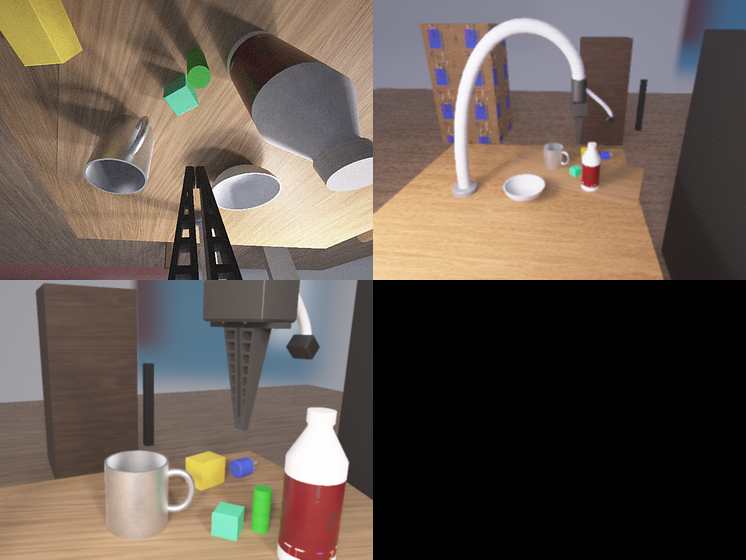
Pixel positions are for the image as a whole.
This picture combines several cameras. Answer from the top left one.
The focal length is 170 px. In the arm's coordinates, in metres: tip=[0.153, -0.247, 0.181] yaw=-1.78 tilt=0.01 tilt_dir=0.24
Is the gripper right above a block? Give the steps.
Block: at (180, 96)
Spot straight below the gripper: (189, 99)
Offset right in the image ≈ -0.012 m
Offset up in the image ≈ 0.005 m
Image right, in the arm's axes = (cos(yaw), sin(yaw)) = (cos(-1.78), sin(-1.78)) = (-0.208, -0.978)
Image up, in the arm's axes = (-sin(yaw), cos(yaw)) = (0.978, -0.208)
Move = offset right × image right + offset up × image up = -0.012 × (-0.208, -0.978) + 0.005 × (0.978, -0.208) = (0.007, 0.011) m
Goal = tip + move = (0.153, -0.247) + (0.007, 0.011) = (0.160, -0.236) m
Length of the move = √(0.007² + 0.011²) = 0.013 m
Lined up (within 0.02 m)? 0.013 < 0.02, so yes
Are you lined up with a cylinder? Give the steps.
Cylinder: at (197, 69)
Spot straight below the gripper: (189, 99)
Offset right in the image ≈ 0.005 m
Offset up in the image ≈ 0.047 m
Image right, in the arm's axes = (cos(yaw), sin(yaw)) = (cos(-1.78), sin(-1.78)) = (-0.208, -0.978)
Image up, in the arm's axes = (-sin(yaw), cos(yaw)) = (0.978, -0.208)
Move = offset right × image right + offset up × image up = 0.005 × (-0.208, -0.978) + 0.047 × (0.978, -0.208) = (0.045, -0.015) m
Goal = tip + move = (0.153, -0.247) + (0.045, -0.015) = (0.198, -0.262) m
Length of the move = √(0.045² + (-0.015)²) = 0.047 m
Lined up (within 0.02 m)? 0.047 ≥ 0.02, so no
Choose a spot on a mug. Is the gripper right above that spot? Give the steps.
Mug: at (120, 150)
Spot straight below the gripper: (189, 99)
Offset right in the image ≈ -0.088 m
Offset up in the image ≈ -0.048 m
Image right, in the arm's axes = (cos(yaw), sin(yaw)) = (cos(-1.78), sin(-1.78)) = (-0.208, -0.978)
Image up, in the arm's axes = (-sin(yaw), cos(yaw)) = (0.978, -0.208)
Move = offset right × image right + offset up × image up = -0.088 × (-0.208, -0.978) + (-0.048) × (0.978, -0.208) = (-0.029, 0.096) m
Goal = tip + move = (0.153, -0.247) + (-0.029, 0.096) = (0.124, -0.151) m
Length of the move = √((-0.029)² + 0.096²) = 0.100 m
Lined up (within 0.02 m)? 0.100 ≥ 0.02, so no
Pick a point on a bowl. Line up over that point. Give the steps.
Bowl: at (245, 187)
Spot straight below the gripper: (189, 99)
Offset right in the image ≈ 0.140 m
Offset up in the image ≈ -0.247 m
Image right, in the arm's axes = (cos(yaw), sin(yaw)) = (cos(-1.78), sin(-1.78)) = (-0.208, -0.978)
Image up, in the arm's axes = (-sin(yaw), cos(yaw)) = (0.978, -0.208)
Move = offset right × image right + offset up × image up = 0.140 × (-0.208, -0.978) + (-0.247) × (0.978, -0.208) = (-0.271, -0.086) m
Goal = tip + move = (0.153, -0.247) + (-0.271, -0.086) = (-0.118, -0.333) m
Length of the move = √((-0.271)² + (-0.086)²) = 0.284 m
Already lined up (within 0.02 m)? 0.284 ≥ 0.02, so no
